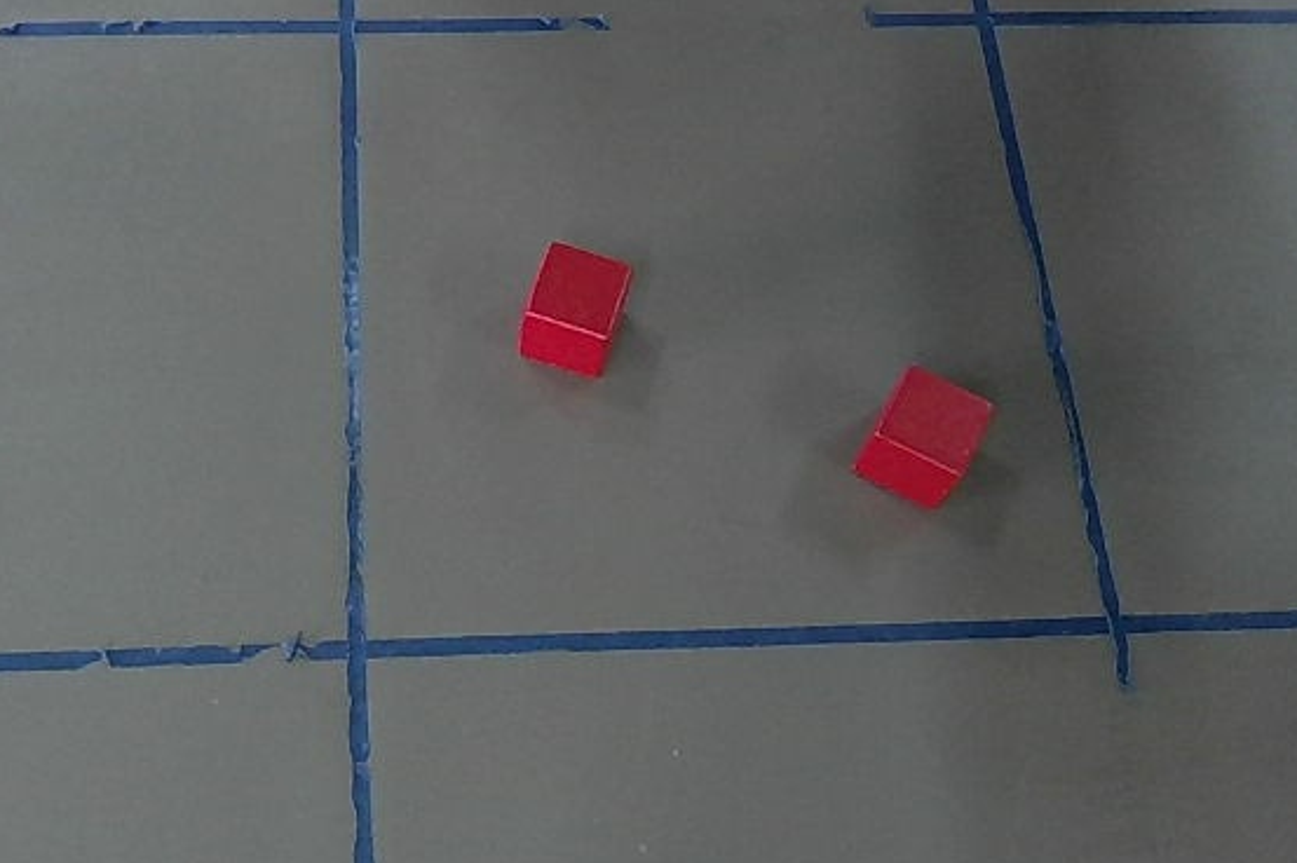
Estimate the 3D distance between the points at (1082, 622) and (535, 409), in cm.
31.1
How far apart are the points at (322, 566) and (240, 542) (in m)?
0.046
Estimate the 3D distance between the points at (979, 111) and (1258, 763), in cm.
41.5
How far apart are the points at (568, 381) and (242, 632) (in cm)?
22.8
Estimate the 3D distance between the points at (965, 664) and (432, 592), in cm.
28.0
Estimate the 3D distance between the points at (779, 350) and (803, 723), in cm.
21.7
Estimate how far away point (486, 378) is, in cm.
90.3
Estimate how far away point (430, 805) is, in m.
0.806
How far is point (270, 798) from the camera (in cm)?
80.3
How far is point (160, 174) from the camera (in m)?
0.949
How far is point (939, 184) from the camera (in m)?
0.968
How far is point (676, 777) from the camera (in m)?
0.817
